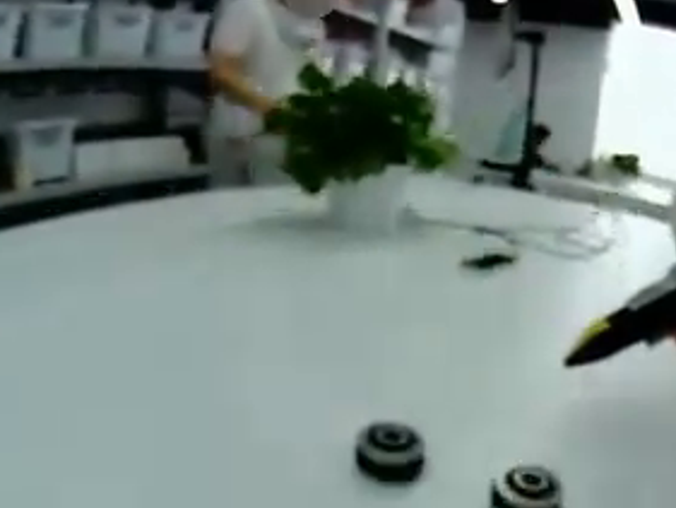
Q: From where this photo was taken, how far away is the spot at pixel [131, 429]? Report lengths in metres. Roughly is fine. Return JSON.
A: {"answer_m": 0.25}
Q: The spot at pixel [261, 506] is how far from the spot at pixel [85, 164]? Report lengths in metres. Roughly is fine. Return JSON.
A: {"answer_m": 1.02}
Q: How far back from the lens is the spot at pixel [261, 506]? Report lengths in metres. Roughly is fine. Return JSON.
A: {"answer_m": 0.21}
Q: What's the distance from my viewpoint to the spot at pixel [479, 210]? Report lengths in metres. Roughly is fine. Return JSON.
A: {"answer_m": 0.93}
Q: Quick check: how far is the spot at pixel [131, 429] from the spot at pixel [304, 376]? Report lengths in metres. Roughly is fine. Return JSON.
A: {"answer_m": 0.12}
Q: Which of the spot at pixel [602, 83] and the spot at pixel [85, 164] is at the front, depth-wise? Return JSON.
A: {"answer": "spot at pixel [85, 164]"}
